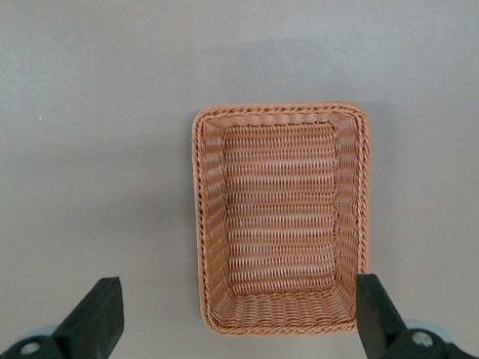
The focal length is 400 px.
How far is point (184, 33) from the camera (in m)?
0.58
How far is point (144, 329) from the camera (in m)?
0.64
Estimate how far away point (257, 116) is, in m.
0.56
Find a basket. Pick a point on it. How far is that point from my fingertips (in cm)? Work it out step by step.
Where the fingertips would meet: pixel (240, 282), depth ≈ 16.4 cm
Basket: pixel (280, 169), depth ≈ 60.0 cm
Forward = object depth - fingertip depth = 60.0 - 16.4 = 43.6 cm
Right of the fingertips ≈ 3.2 cm
Down from the fingertips ≈ -1.2 cm
Distance = √(forward² + right² + down²) = √(43.6² + 3.2² + (-1.2)²) = 43.7 cm
